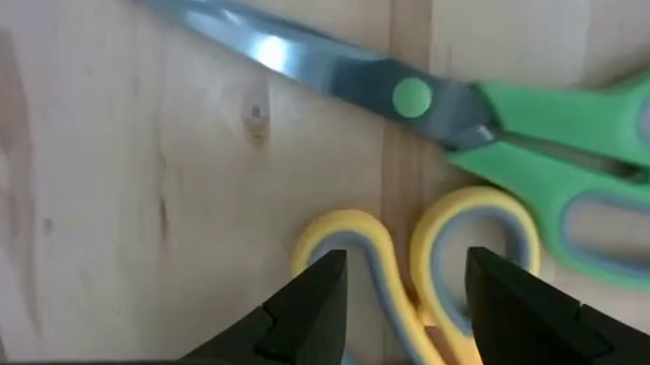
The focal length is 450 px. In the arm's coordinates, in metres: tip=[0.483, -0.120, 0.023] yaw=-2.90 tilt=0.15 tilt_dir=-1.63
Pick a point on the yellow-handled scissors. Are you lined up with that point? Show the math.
Yellow-handled scissors: pixel (409, 312)
Where the gripper would land: (406, 245)
Offset right in the image ≈ 0.001 m
Offset up in the image ≈ -0.021 m
Image right, in the arm's axes = (cos(yaw), sin(yaw)) = (cos(-2.90), sin(-2.90)) = (-0.971, -0.239)
Image up, in the arm's axes = (-sin(yaw), cos(yaw)) = (0.239, -0.971)
Move = offset right × image right + offset up × image up = 0.001 × (-0.971, -0.239) + (-0.021) × (0.239, -0.971) = (-0.006, 0.020) m
Target = tip + move = (0.483, -0.120) + (-0.006, 0.020) = (0.477, -0.100) m
Length of the move = √((-0.006)² + 0.020²) = 0.021 m
Lined up (within 0.02 m)? 0.021 ≥ 0.02, so no
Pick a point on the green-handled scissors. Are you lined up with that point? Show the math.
Green-handled scissors: pixel (538, 133)
Where the gripper would land: (406, 245)
Offset right in the image ≈ 0.035 m
Offset up in the image ≈ 0.033 m
Image right, in the arm's axes = (cos(yaw), sin(yaw)) = (cos(-2.90), sin(-2.90)) = (-0.971, -0.239)
Image up, in the arm's axes = (-sin(yaw), cos(yaw)) = (0.239, -0.971)
Move = offset right × image right + offset up × image up = 0.035 × (-0.971, -0.239) + 0.033 × (0.239, -0.971) = (-0.026, -0.040) m
Target = tip + move = (0.483, -0.120) + (-0.026, -0.040) = (0.457, -0.160) m
Length of the move = √((-0.026)² + (-0.040)²) = 0.048 m
Lined up (within 0.02 m)? 0.048 ≥ 0.02, so no
